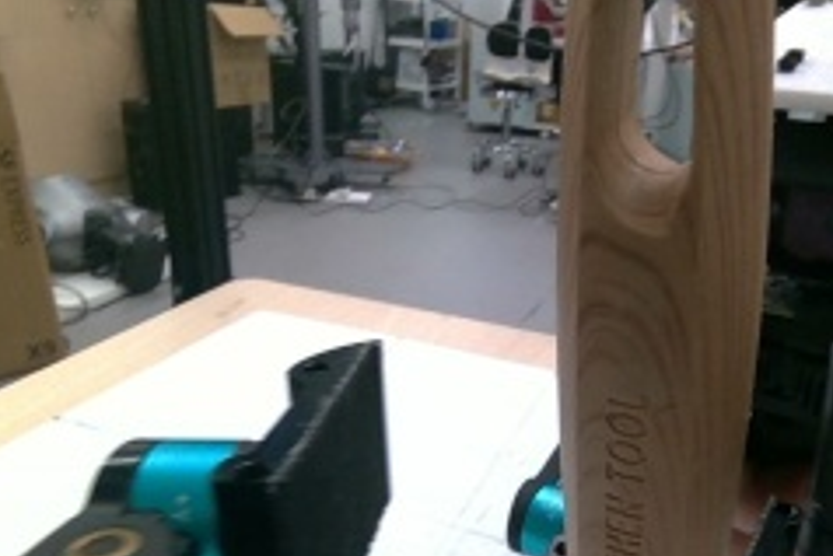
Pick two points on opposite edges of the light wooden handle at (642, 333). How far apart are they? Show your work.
Physical size ~ 2.1 cm
Opposite edges: (561, 331), (753, 337)
Size in pixels = sqrt((753 - 561)**2 + (337 - 331)**2) = 192 px
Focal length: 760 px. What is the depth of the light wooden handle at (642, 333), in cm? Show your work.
Distance from the camera = focal length * physical size / size in pixels = 760 * 2.1 / 192 = 8.3 cm
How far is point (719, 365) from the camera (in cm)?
8.4
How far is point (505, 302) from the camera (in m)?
2.435
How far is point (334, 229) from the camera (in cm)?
299.4
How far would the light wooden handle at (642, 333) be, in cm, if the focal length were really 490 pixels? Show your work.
Distance from the camera = focal length * physical size / size in pixels = 490 * 2.1 / 192 = 5.4 cm
